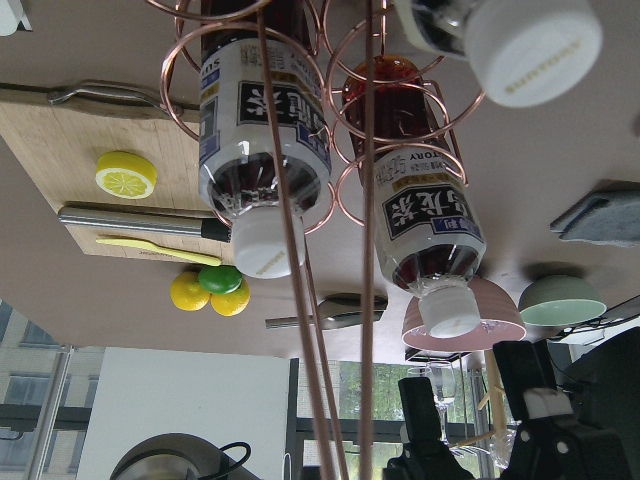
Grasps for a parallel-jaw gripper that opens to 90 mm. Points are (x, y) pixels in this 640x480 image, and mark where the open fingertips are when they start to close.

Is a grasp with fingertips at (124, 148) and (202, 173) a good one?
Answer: No

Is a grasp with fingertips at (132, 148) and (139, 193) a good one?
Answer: Yes

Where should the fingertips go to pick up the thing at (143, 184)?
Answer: [[87, 160], [165, 182]]

